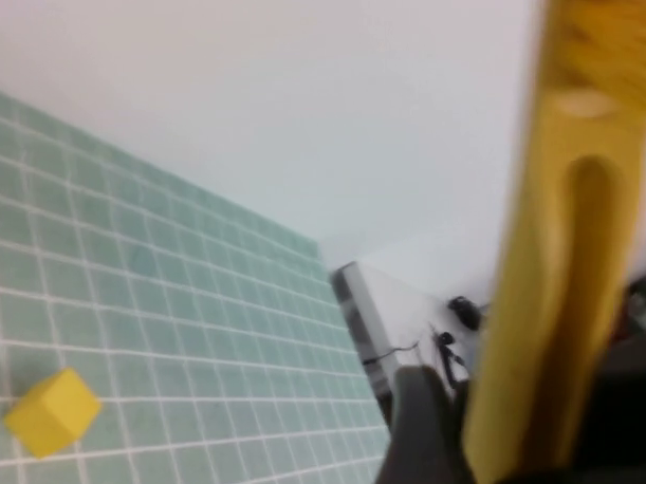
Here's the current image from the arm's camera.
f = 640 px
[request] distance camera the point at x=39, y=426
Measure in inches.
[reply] 15.6 in
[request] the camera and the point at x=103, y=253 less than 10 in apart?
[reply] no
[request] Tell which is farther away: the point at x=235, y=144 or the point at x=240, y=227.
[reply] the point at x=240, y=227
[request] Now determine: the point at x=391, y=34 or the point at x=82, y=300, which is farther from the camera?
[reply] the point at x=391, y=34
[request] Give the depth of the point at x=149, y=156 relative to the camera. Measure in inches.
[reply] 27.9 in
